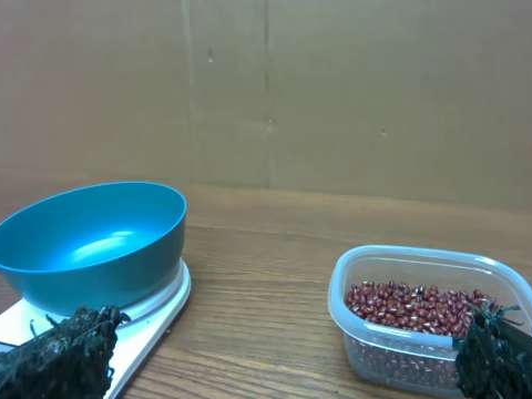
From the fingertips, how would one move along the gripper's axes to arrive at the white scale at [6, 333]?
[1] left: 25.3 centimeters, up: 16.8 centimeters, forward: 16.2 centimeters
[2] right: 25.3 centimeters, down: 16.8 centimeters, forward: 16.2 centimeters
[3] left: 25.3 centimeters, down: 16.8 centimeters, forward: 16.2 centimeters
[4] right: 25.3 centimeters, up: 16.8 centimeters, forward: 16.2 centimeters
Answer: 3
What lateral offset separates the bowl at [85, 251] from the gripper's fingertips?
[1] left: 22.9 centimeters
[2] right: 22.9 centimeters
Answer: 1
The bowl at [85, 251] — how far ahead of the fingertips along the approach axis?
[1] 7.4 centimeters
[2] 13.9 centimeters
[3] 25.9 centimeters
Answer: 3
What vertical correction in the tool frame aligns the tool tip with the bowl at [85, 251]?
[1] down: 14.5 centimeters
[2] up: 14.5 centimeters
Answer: 1
